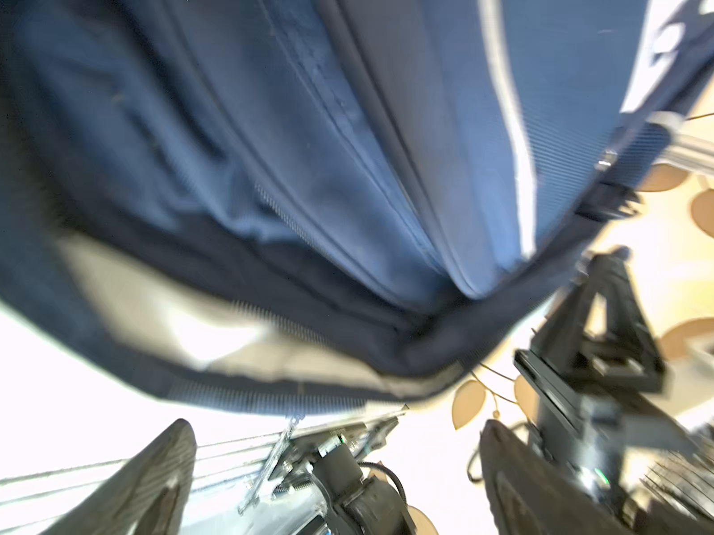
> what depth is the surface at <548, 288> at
20.9 cm from the camera.
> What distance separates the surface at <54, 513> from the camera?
Around 18.9 cm.
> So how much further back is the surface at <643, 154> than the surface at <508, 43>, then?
11.7 cm more distance.
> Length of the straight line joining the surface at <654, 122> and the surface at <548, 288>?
About 13.5 cm, straight-line.
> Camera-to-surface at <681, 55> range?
It's 19.8 cm away.
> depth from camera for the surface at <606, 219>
The surface at <606, 219> sits about 22.6 cm away.
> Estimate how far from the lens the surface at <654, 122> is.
22.1 cm from the camera.
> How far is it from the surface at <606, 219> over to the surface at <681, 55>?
9.9 cm
